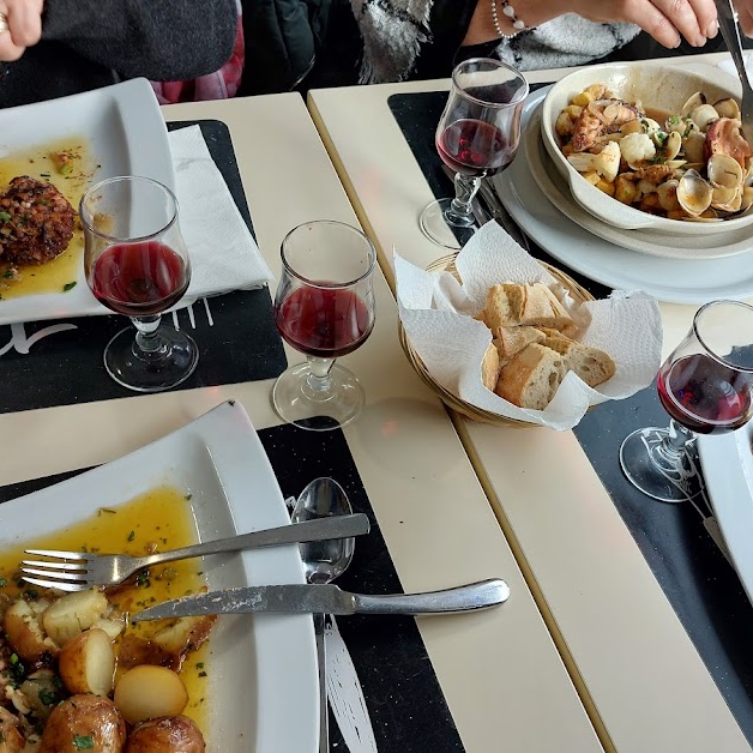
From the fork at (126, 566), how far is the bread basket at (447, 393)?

around 22.4 cm

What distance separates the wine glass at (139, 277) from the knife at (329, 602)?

around 23.7 cm

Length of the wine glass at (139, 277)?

around 14.4 cm

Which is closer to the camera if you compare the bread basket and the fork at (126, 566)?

the fork

